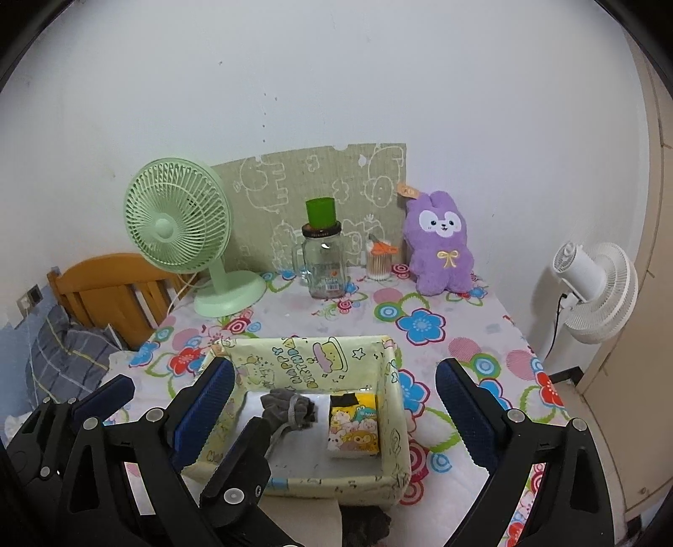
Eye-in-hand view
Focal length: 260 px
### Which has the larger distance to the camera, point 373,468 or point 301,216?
point 301,216

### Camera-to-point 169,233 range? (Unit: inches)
13.6 in

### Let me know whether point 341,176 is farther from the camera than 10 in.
yes

